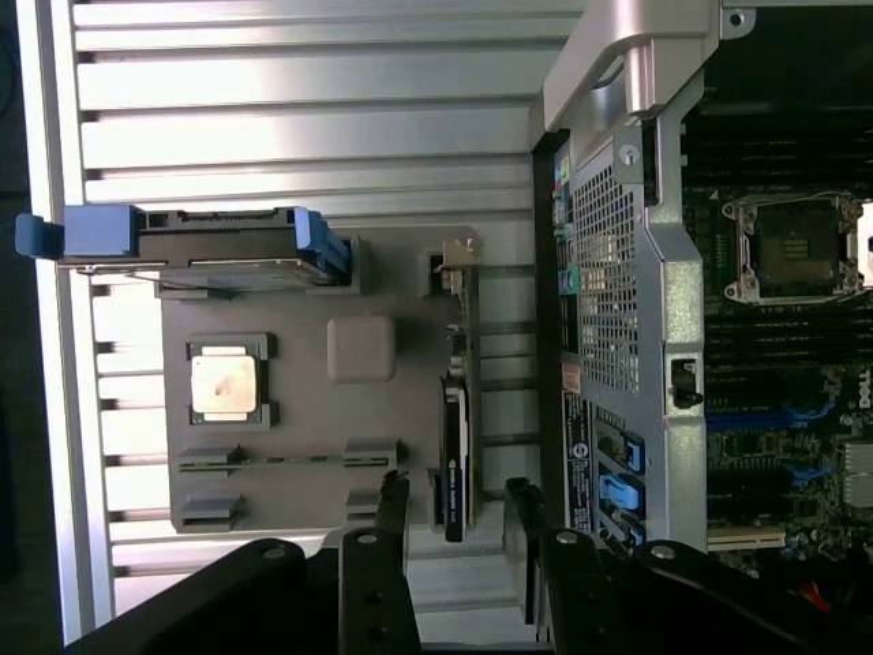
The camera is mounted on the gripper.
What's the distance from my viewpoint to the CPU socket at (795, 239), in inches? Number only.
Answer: 14.3
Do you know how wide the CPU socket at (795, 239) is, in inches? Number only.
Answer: 3.2
